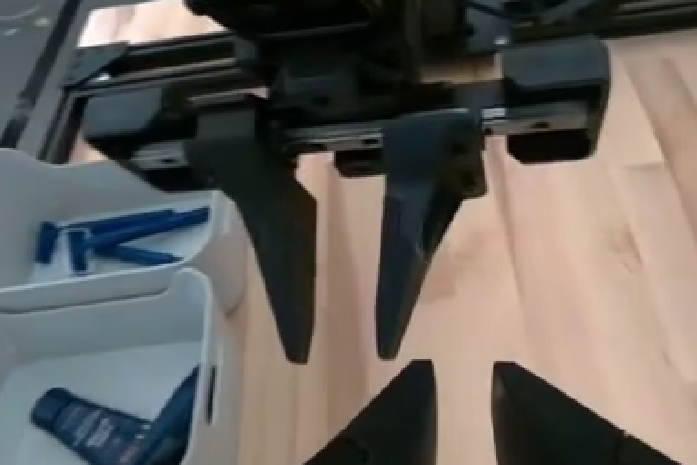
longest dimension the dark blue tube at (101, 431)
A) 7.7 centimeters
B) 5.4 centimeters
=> A
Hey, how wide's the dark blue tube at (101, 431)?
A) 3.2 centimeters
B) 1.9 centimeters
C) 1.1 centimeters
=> A
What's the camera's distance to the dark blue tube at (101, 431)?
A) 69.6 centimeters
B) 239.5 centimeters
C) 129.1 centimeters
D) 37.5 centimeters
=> D
